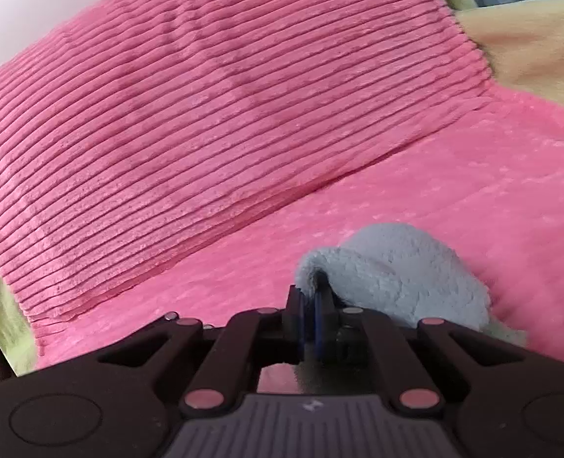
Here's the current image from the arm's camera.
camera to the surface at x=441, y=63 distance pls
47.2 centimeters

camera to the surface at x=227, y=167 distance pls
47.1 centimeters

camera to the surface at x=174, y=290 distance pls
44.5 centimeters

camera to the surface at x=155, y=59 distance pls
44.2 centimeters

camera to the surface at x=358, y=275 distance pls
12.7 centimeters

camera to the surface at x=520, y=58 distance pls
39.0 centimeters

